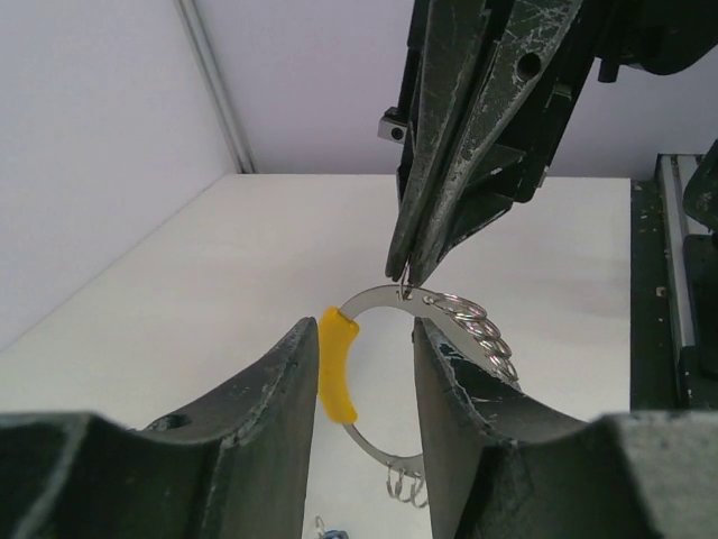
Distance between point x=196, y=176 and point x=91, y=364 please
(Unit: cm) Answer: 42.7
am i right that point x=298, y=512 is further from camera than point x=435, y=57
True or false? Answer: False.
Is the distance from the camera to point x=91, y=364 smaller than the distance from the camera to point x=241, y=464? True or false? Answer: False.
Which is further off, point x=160, y=110 or point x=137, y=292? Answer: point x=160, y=110
What's the 3D distance point x=160, y=110 to point x=435, y=57, in cm? Answer: 74.9
Estimate the distance that separates point x=137, y=292 and point x=241, y=464. (Unit: cm) Answer: 66.0
